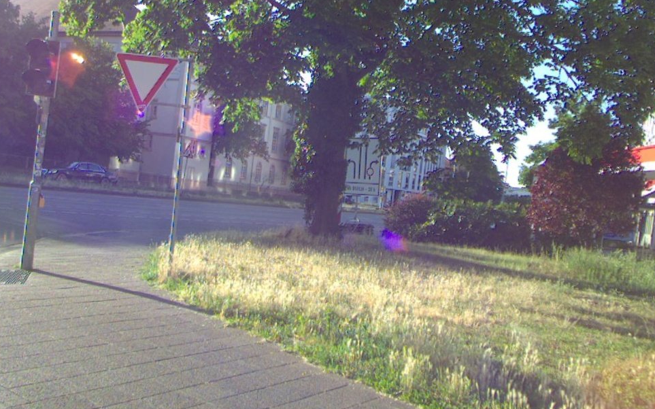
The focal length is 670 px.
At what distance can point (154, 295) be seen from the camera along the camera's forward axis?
7.82m

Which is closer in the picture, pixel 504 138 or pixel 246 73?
pixel 246 73

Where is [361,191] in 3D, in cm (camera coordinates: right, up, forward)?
(115, 44, 2392)

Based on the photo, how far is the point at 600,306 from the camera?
1045 centimetres

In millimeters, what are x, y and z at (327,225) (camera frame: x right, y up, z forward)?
(-24, -511, 17067)

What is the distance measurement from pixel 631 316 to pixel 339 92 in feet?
29.0

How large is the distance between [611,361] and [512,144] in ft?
19.1

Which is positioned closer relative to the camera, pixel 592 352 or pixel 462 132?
pixel 592 352

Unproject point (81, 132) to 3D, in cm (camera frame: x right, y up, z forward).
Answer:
(-1713, 480, 4522)

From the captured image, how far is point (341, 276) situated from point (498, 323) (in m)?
2.86

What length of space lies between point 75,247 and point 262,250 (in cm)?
360

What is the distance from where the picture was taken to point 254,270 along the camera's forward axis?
9997 mm

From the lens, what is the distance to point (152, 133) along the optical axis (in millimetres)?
61286

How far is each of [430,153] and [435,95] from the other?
1504 millimetres

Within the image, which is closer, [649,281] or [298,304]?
[298,304]

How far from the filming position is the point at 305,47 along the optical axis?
9.79m

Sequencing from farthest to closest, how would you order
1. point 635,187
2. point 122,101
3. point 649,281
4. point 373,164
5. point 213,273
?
point 122,101
point 373,164
point 635,187
point 649,281
point 213,273

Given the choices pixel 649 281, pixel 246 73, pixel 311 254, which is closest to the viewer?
pixel 246 73

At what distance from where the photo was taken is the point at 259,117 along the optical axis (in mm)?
14147

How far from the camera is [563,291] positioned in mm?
12033

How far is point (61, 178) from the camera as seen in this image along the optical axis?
36110mm

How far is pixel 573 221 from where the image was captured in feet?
56.3

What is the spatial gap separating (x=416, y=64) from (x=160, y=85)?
4225 mm
